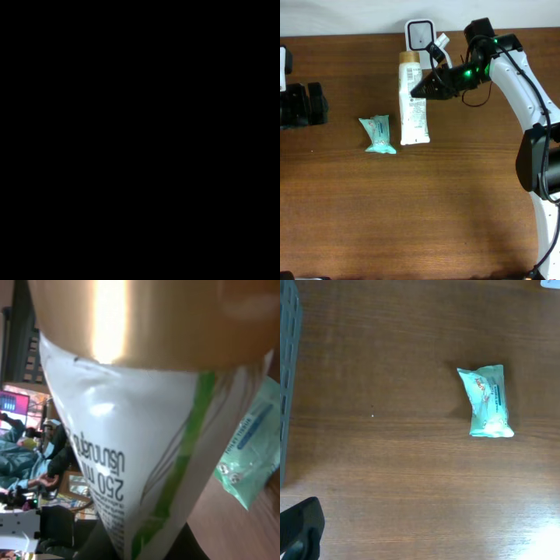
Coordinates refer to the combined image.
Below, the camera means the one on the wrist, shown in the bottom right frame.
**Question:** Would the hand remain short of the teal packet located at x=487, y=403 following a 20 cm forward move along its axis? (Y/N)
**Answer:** Y

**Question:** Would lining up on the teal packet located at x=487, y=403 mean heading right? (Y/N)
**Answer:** Y

